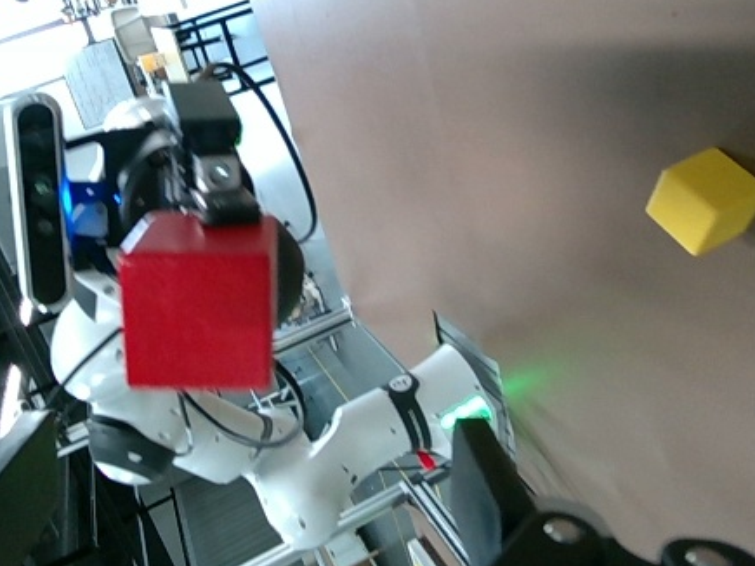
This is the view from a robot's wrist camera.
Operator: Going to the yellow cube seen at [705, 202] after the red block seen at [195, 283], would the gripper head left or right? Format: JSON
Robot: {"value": "right"}
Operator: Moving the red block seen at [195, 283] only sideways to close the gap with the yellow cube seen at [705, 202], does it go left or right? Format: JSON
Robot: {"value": "right"}
